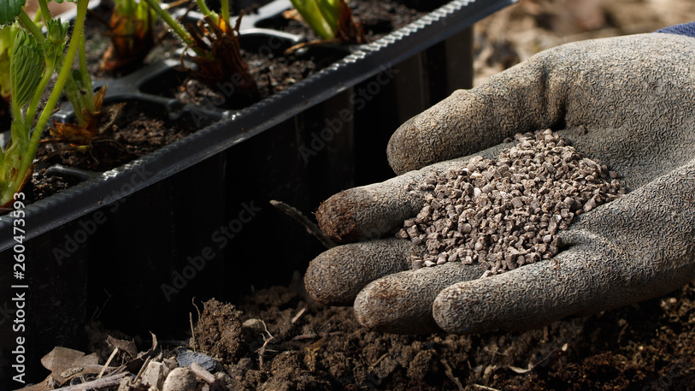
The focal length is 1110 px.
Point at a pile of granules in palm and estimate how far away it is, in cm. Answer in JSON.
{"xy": [508, 204], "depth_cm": 37.2}
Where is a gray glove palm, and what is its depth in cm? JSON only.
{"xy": [613, 250], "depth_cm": 35.4}
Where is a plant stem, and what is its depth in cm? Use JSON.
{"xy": [71, 50], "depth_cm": 36.1}
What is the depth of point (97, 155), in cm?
38.8
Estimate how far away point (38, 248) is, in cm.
34.7
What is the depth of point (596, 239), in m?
0.36
